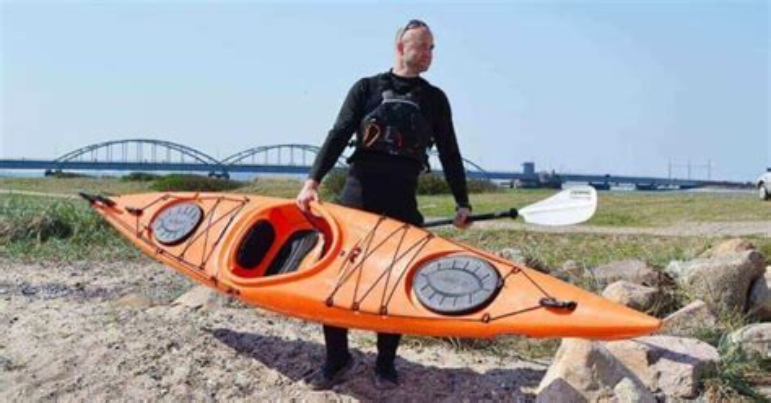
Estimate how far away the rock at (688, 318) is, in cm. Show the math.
Edges: (661, 331), (714, 314)
True span ≈ 31.5 cm
Apparent span = √((714 - 661)² + (331 - 314)²) = 56 px
Focal length ≈ 840 px
Depth = focal length × true span / apparent span = 840 × 31.5 / 56 = 472.5 cm
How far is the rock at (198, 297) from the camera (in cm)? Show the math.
Edges: (174, 299), (225, 299)
True span ≈ 32.5 cm
Apparent span = 225 - 174 = 51 px
Depth = focal length × true span / apparent span = 840 × 32.5 / 51 = 535.3 cm
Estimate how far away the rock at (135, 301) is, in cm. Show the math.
Edges: (115, 300), (152, 303)
True span ≈ 23.7 cm
Apparent span = √((152 - 115)² + (303 - 300)²) = 37 px
Depth = focal length × true span / apparent span = 840 × 23.7 / 37 = 538.1 cm
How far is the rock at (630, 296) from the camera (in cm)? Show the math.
Edges: (603, 289), (656, 302)
True span ≈ 32.9 cm
Apparent span = √((656 - 603)² + (302 - 289)²) = 55 px
Depth = focal length × true span / apparent span = 840 × 32.9 / 55 = 502.5 cm
